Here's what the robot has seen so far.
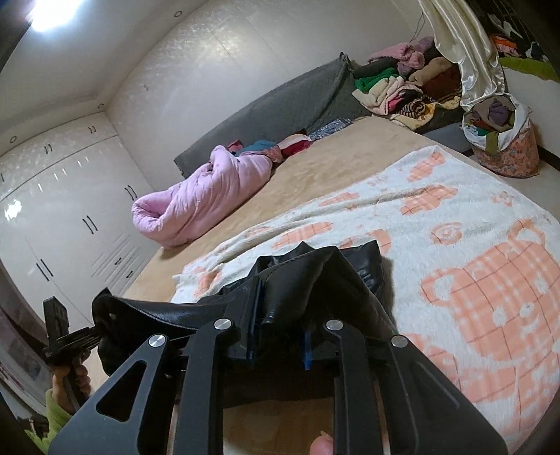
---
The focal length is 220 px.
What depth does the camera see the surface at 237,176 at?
119 cm.
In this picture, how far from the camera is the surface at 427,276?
27 cm.
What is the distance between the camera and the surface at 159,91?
196 cm.
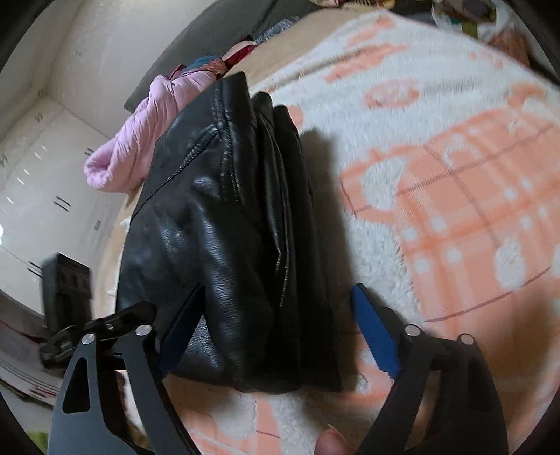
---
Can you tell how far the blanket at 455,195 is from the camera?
10 cm.
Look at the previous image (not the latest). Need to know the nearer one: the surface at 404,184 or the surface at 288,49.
The surface at 404,184.
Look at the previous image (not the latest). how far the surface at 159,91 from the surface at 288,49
162 cm.
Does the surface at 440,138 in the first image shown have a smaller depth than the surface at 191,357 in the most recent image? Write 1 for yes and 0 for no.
0
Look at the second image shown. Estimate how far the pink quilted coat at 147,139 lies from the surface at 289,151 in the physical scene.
104 cm.
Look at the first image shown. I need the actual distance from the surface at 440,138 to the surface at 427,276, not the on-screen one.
129 cm.
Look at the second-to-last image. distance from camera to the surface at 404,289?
28 cm.
